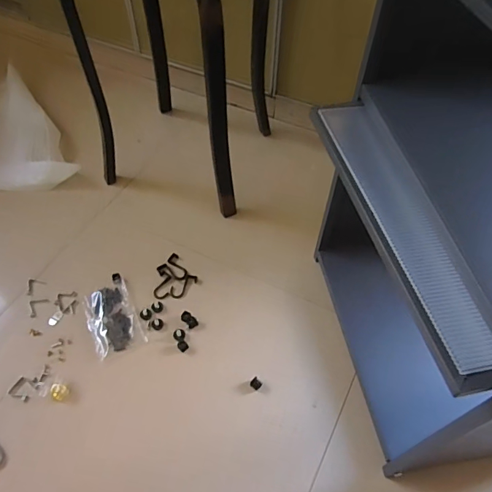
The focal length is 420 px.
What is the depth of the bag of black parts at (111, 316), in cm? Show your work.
Endpoints: (100, 288), (123, 351)
Real span ~ 12.0 cm
Span in the image = sqrt((123 - 100)**2 + (351 - 288)**2) = 67 px
Depth = focal length * real span / span in the image = 420 * 12.0 / 67 = 75.2 cm
